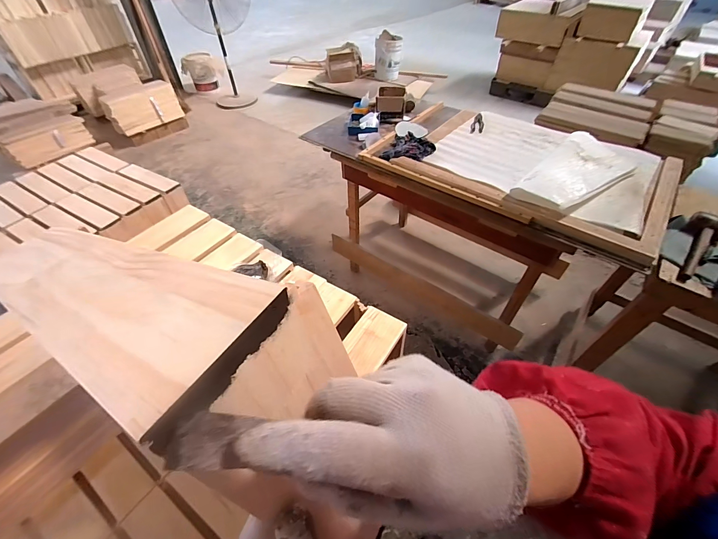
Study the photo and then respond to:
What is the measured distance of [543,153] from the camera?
49.93 inches

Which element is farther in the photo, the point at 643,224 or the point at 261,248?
the point at 643,224

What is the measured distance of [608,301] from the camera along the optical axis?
1600 millimetres

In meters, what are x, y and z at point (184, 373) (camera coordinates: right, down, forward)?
(-0.084, 0.050, 0.156)

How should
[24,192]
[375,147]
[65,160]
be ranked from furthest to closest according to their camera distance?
[65,160] → [24,192] → [375,147]

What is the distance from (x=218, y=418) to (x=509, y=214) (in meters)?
1.125

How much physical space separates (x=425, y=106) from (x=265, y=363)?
1696 millimetres

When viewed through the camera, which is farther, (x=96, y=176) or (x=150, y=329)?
(x=96, y=176)

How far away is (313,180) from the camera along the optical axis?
8.755 feet

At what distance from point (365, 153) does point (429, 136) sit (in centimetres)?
29.7

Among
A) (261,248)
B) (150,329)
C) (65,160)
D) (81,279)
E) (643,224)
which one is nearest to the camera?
(150,329)

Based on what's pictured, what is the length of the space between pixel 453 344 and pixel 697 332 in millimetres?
997

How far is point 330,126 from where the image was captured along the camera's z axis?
1466 mm

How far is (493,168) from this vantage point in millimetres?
1244

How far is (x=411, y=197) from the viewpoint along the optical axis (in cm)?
205.8

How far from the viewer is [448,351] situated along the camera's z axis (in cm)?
153.3

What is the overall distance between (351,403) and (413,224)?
2073 mm

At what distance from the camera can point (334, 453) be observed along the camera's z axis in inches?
5.33

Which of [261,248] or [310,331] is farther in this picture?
[261,248]

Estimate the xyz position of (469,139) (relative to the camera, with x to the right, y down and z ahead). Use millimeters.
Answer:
(472, -558, 1384)

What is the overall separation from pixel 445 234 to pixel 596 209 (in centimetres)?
108.1

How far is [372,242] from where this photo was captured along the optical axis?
218.5 cm

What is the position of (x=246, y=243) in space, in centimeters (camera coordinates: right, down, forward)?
(-30.8, -7.1, 88.8)
